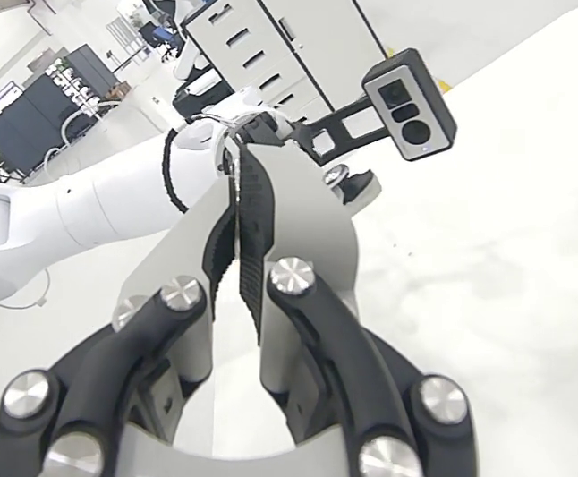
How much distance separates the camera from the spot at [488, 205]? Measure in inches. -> Close to 17 in.
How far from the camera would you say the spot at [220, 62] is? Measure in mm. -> Estimated at 1916 mm.
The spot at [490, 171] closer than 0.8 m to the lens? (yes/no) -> Yes
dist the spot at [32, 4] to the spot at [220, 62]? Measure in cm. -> I'd say 523 cm.
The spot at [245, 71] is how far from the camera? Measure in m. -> It's 1.97 m away.
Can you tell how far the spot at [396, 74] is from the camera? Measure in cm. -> Roughly 26 cm from the viewpoint.
